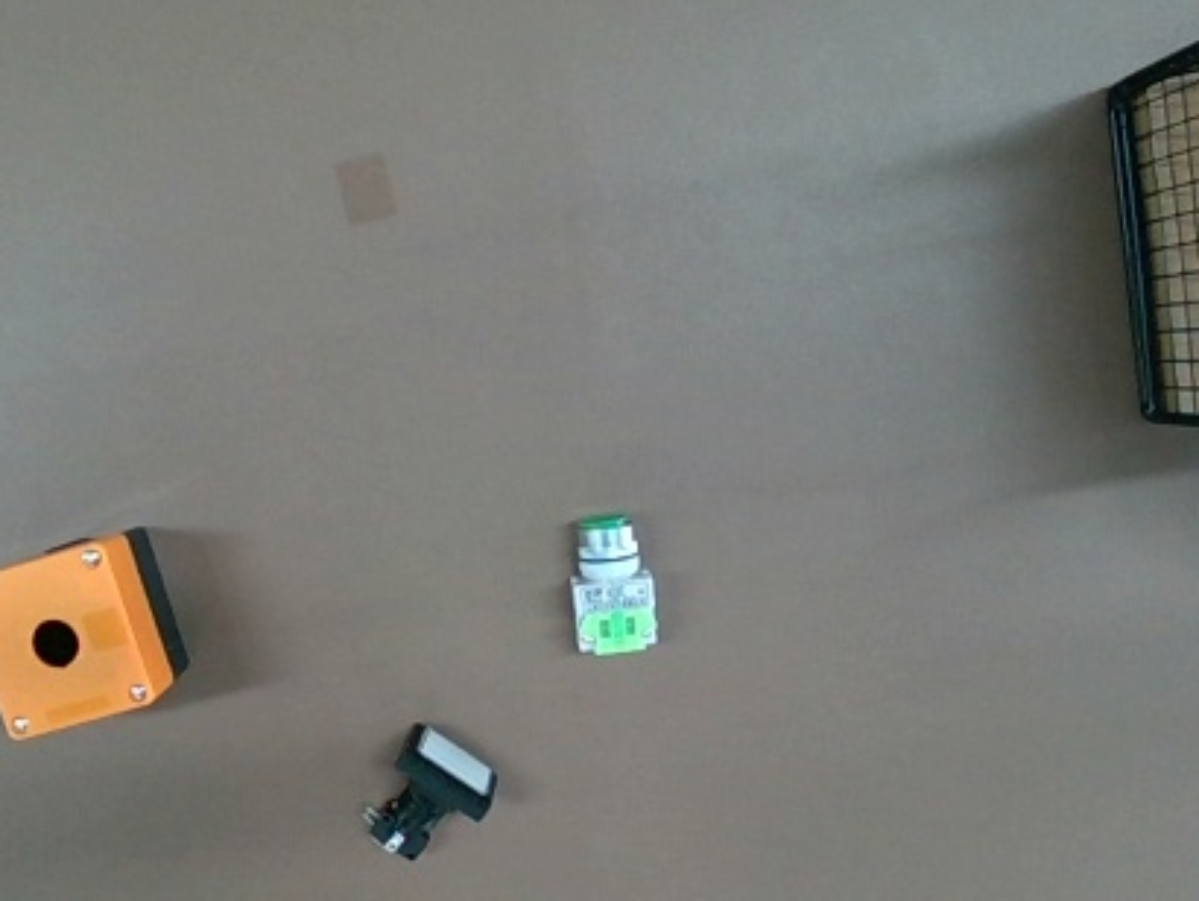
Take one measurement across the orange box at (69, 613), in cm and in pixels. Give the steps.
True size ~ 7.5 cm
Opposite edges: (49, 554), (103, 715)
Apparent size = sqrt((103 - 49)**2 + (715 - 554)**2) = 170 px
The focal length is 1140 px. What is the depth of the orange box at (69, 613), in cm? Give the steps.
Depth = focal length * true size / apparent size = 1140 * 7.5 / 170 = 50.3 cm
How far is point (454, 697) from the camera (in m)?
0.568
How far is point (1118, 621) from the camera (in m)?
0.552
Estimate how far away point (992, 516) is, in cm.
54.6
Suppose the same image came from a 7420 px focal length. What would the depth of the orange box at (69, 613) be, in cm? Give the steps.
Depth = focal length * true size / apparent size = 7420 * 7.5 / 170 = 327.4 cm
